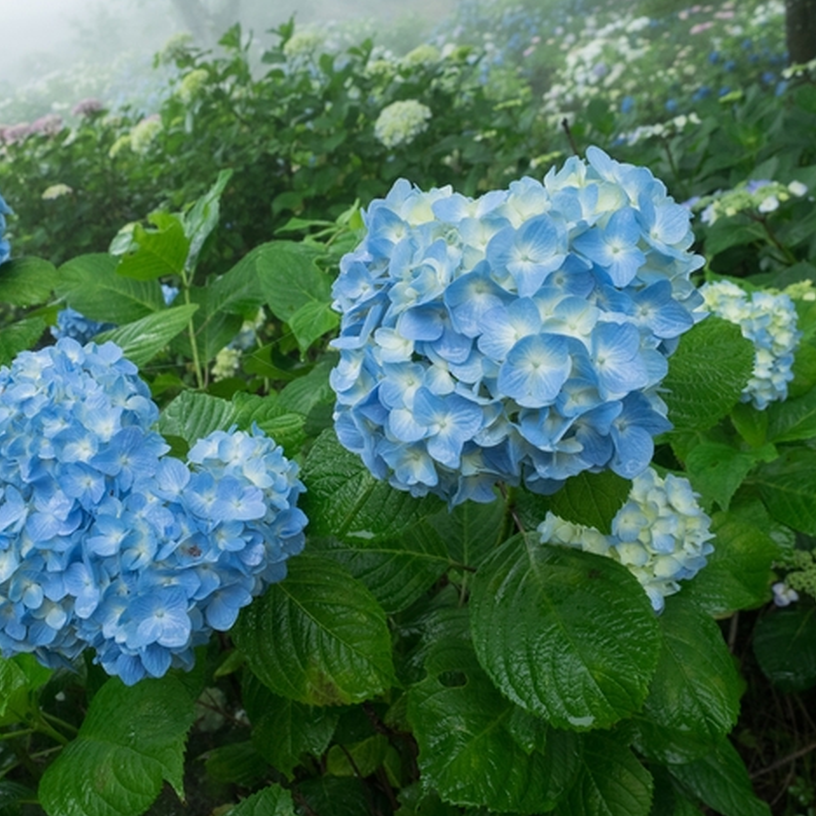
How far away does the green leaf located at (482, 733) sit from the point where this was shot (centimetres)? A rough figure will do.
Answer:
Estimated at 44 centimetres.
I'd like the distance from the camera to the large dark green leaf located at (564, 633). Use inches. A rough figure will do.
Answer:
Estimated at 15 inches.
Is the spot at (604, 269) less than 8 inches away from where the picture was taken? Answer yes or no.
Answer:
No
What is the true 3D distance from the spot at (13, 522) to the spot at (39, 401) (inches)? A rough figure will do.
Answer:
It's about 2 inches.
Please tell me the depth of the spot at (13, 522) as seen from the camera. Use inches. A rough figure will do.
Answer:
It's about 16 inches away.
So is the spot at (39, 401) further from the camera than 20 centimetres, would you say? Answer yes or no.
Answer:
Yes
